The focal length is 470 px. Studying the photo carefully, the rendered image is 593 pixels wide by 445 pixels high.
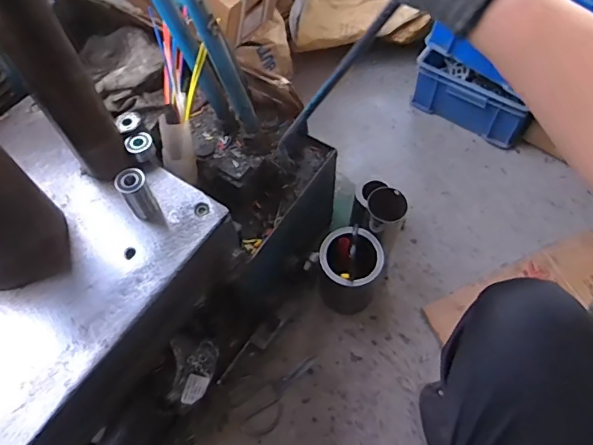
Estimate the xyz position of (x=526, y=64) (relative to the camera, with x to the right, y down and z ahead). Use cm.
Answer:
(16.2, -11.2, 32.7)

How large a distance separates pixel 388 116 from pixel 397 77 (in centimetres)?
13.9

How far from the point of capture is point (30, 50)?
0.46 meters

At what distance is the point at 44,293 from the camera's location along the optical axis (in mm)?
571

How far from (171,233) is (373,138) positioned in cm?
76.2

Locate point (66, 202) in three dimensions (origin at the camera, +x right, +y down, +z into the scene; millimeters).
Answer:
(-304, -26, 629)

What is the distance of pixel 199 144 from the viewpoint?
2.547ft

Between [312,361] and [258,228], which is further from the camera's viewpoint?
[312,361]

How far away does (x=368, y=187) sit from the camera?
99.2cm

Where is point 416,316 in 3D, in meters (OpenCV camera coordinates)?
(0.257, 0.199, 0.996)

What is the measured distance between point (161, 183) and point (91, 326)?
20.4 centimetres

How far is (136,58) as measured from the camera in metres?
0.80

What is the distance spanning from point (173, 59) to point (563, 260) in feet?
2.97

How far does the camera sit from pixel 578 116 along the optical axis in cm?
32.1

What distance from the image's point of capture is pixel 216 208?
0.62m

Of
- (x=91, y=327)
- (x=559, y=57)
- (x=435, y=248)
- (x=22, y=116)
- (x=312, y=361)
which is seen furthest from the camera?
(x=435, y=248)

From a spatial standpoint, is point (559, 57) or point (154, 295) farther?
point (154, 295)

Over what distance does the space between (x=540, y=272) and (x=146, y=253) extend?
861mm

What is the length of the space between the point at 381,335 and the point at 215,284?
44.3 cm

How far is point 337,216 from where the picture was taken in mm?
1126

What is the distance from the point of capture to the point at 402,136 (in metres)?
1.25

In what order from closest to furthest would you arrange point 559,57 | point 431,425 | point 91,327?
point 559,57 → point 91,327 → point 431,425
